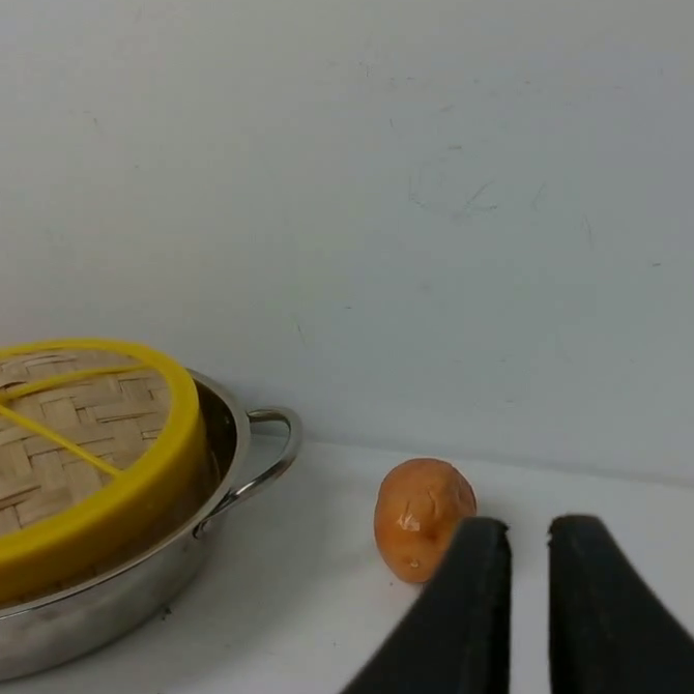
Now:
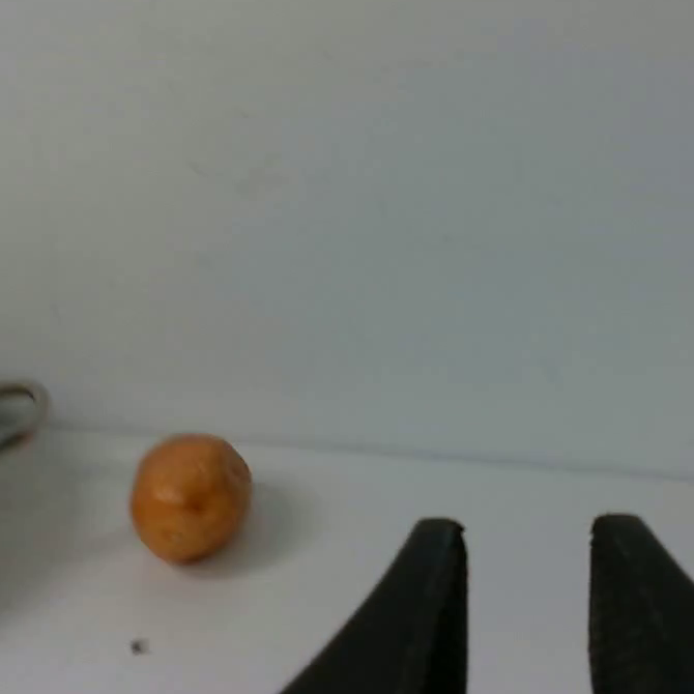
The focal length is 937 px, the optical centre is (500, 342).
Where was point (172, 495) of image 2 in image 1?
[410, 523]
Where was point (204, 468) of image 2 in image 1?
[436, 498]
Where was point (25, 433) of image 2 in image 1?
[284, 461]
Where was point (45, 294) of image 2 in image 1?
[295, 325]
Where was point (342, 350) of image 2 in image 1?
[558, 378]
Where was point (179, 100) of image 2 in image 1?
[410, 153]
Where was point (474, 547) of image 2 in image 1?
[689, 579]
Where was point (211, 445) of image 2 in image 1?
[442, 474]
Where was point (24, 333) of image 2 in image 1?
[277, 358]
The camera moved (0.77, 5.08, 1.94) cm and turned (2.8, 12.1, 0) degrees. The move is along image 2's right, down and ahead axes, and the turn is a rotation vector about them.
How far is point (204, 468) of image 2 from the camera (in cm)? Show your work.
Match in image 1: (436, 498)
Lens distortion: small
With the camera's turn undone = (436, 498) rotated by (-2.8, -12.1, 0) degrees = (230, 553)
Parallax in y = 553 - 468 = 85 px
Pixels from centre = 553 - 342 = 211 px
Depth = (focal length · move down - pixels from centre · move ahead) / parallax = (937 · 5.08 - 211 · 1.94) / 85 = (4759.96 - 409.34) / 85 = 4350.62 / 85 = 51.2 cm
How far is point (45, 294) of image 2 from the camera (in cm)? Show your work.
Match in image 1: (295, 325)
Lens distortion: small
With the camera's turn undone = (295, 325) rotated by (-2.8, -12.1, 0) degrees = (74, 371)
Parallax in y = 371 - 294 = 77 px
Pixels from centre = 371 - 342 = 29 px
Depth = (focal length · move down - pixels from centre · move ahead) / parallax = (937 · 5.08 - 29 · 1.94) / 77 = (4759.96 - 56.26) / 77 = 4703.7 / 77 = 61.1 cm
